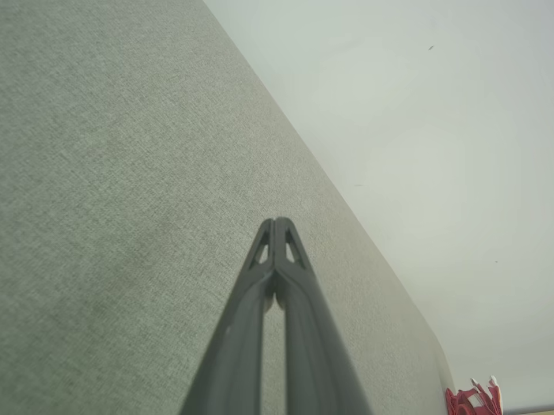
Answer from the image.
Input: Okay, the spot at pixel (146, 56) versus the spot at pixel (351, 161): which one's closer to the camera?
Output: The spot at pixel (146, 56).
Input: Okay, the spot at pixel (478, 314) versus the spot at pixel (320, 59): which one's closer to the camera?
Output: The spot at pixel (320, 59).
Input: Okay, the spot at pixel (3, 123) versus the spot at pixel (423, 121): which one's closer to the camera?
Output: The spot at pixel (3, 123).
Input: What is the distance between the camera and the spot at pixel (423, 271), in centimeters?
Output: Roughly 75.5 centimeters from the viewpoint.
